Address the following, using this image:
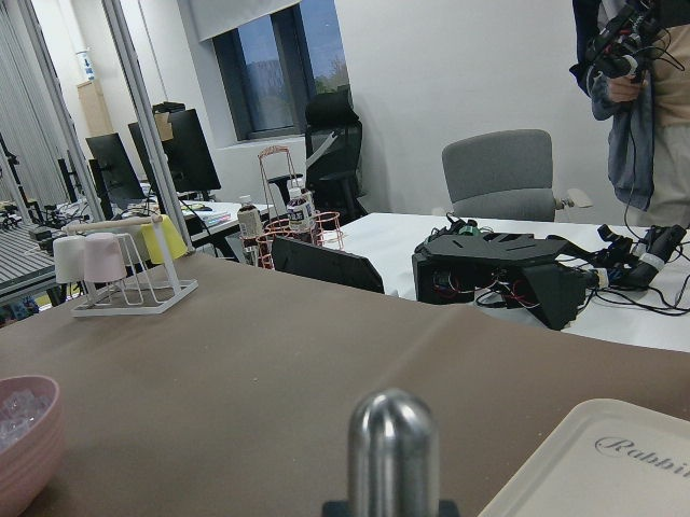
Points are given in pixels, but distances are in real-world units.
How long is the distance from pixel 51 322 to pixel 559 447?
3.226 feet

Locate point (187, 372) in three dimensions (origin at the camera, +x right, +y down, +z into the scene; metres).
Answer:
(-0.228, 0.165, 0.714)

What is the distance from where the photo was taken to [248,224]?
133.0cm

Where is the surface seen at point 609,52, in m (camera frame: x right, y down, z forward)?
(0.570, -0.443, 1.076)

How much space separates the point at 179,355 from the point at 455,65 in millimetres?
2371

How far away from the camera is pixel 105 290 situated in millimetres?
1085

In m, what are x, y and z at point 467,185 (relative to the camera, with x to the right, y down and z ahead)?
(0.524, -0.308, 2.161)

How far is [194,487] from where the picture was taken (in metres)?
0.490

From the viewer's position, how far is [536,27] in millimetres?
2303

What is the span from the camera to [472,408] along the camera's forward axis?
52.1 centimetres

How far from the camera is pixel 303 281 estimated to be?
96.1cm

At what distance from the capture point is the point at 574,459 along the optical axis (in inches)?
16.88

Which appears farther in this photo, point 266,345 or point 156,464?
point 266,345

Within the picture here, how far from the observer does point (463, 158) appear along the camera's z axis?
2.145m

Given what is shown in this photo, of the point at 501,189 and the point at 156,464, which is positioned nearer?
the point at 156,464

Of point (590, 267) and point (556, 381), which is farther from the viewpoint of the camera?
point (590, 267)

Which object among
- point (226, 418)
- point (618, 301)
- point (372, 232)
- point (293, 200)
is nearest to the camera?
point (226, 418)

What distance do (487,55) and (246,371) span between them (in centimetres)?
232.9

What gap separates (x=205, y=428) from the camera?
579mm

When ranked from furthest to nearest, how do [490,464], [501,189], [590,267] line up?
1. [501,189]
2. [590,267]
3. [490,464]

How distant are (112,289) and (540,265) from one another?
2.911ft

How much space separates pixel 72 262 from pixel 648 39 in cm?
127.3

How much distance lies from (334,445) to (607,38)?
1.029m
